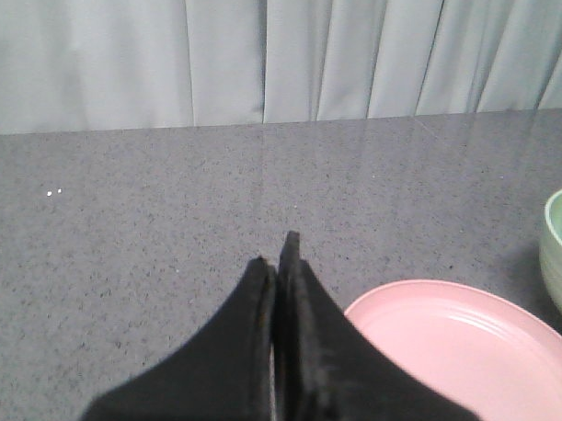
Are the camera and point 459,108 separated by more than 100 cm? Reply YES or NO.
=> NO
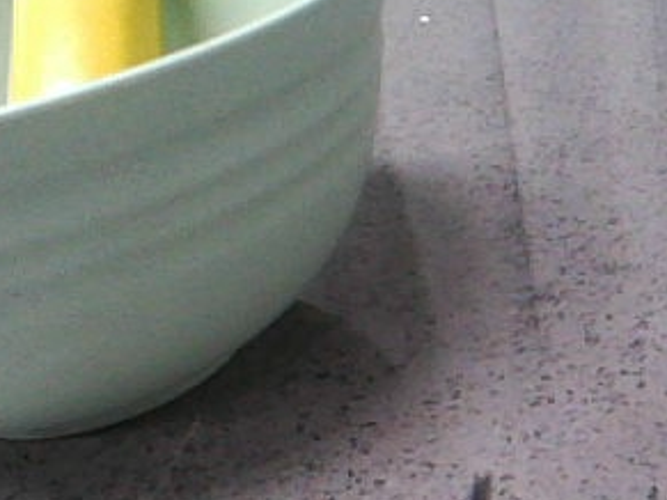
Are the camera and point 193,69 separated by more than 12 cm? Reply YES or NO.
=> YES
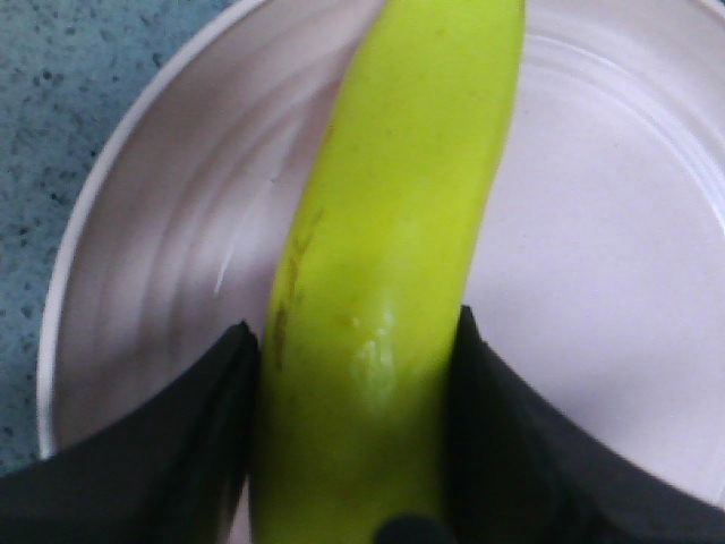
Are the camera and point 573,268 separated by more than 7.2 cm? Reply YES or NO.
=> YES
